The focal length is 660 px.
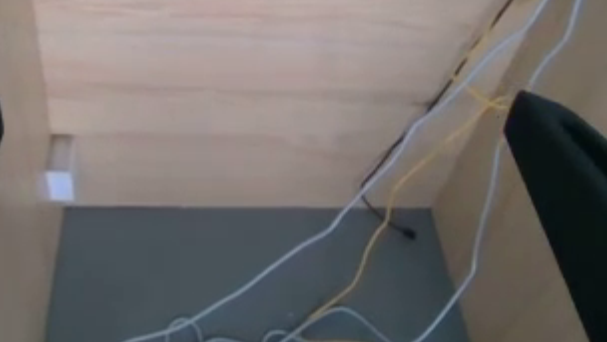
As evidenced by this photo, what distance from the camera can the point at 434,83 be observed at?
44.87 inches

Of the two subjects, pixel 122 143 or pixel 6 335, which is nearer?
pixel 6 335

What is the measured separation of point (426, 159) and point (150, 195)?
521 millimetres

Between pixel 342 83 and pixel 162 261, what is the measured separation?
0.461 m

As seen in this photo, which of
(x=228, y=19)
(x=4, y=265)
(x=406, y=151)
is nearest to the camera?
(x=4, y=265)

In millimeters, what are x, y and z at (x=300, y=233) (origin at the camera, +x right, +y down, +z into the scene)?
(-10, 119, 1310)

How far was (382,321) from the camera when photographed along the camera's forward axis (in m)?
1.242

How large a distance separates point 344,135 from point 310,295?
11.67 inches

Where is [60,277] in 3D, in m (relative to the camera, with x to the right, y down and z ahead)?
(-0.433, 0.190, 1.158)

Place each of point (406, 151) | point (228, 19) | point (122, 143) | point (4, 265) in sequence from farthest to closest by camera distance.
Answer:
1. point (406, 151)
2. point (122, 143)
3. point (228, 19)
4. point (4, 265)

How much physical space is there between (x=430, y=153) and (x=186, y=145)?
0.447 meters

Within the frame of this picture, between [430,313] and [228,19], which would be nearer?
[228,19]

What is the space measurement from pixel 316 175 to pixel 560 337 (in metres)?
0.483

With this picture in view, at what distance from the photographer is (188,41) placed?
990 millimetres

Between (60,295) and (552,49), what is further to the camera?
(60,295)

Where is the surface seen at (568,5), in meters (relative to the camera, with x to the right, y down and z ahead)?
(0.362, -0.231, 0.975)

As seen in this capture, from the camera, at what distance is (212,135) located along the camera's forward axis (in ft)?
3.790

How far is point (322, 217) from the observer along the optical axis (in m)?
1.341

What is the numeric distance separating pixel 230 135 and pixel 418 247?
17.37 inches

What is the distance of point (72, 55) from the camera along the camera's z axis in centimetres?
97.3

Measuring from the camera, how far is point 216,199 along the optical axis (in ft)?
4.255

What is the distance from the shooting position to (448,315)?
127.8cm

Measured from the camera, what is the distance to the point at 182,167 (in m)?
1.212
